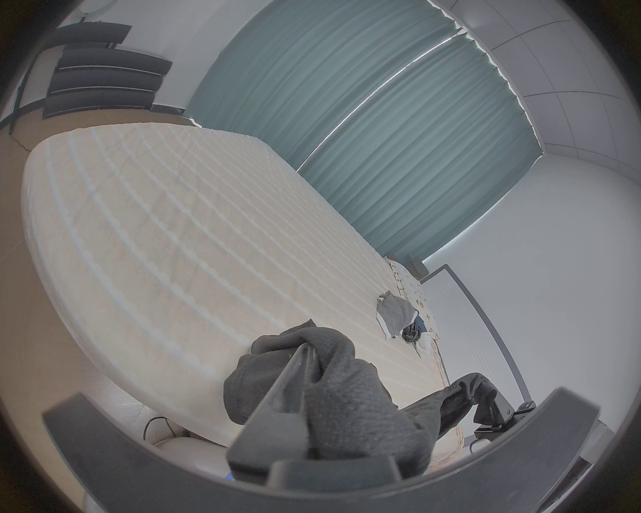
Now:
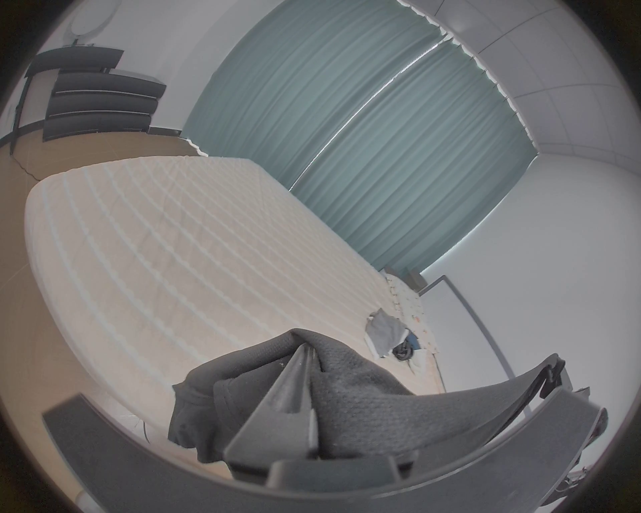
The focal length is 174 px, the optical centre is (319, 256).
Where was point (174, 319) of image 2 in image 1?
[194, 285]
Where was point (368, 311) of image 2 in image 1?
[378, 292]
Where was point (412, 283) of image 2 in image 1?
[414, 271]
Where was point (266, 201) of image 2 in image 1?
[278, 178]
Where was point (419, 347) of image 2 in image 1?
[425, 329]
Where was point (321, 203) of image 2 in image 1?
[327, 186]
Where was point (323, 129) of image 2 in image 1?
[333, 112]
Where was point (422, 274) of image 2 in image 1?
[423, 262]
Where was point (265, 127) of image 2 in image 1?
[273, 107]
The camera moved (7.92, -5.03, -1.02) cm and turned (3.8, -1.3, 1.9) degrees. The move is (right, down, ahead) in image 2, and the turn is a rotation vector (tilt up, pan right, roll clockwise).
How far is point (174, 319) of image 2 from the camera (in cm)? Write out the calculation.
Match in image 1: (194, 285)
Lens distortion: too large to triangulate
Depth by eye ≈ 27.3 cm
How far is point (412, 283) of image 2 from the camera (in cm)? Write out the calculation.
Match in image 1: (414, 271)
Lens distortion: too large to triangulate
Depth by eye ≈ 174.9 cm
